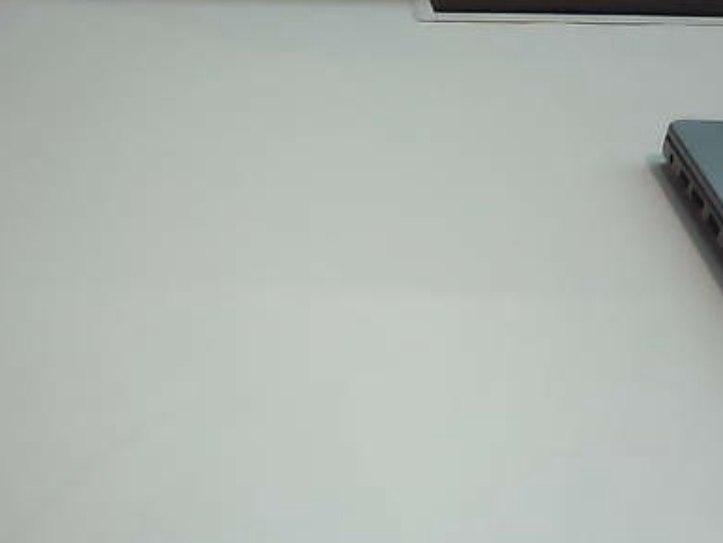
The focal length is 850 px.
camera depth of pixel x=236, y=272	14.4 inches
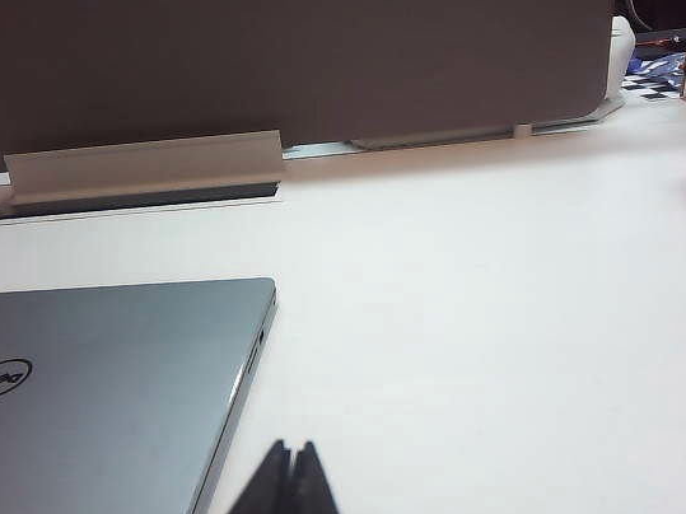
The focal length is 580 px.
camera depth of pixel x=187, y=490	11.3 inches
